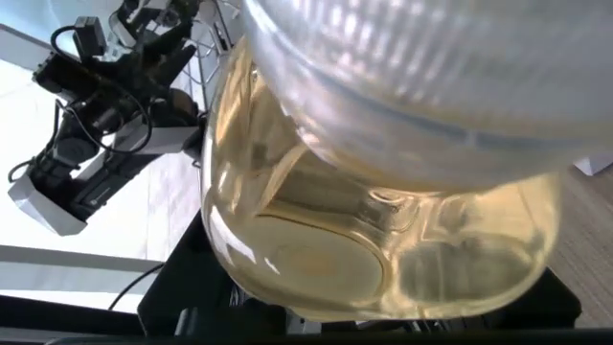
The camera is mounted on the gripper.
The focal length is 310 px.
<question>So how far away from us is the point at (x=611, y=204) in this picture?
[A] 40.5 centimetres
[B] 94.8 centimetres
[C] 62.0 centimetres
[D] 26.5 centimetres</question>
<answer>D</answer>
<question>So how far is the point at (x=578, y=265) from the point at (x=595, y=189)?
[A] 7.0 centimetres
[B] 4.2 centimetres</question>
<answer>A</answer>
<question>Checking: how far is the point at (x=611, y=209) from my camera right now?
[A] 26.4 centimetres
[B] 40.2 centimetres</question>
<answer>A</answer>
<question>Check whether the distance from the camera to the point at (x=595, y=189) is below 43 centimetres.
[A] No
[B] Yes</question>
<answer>B</answer>
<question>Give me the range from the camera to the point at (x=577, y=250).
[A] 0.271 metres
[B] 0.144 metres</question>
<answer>A</answer>
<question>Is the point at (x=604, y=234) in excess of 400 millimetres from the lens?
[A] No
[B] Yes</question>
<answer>A</answer>
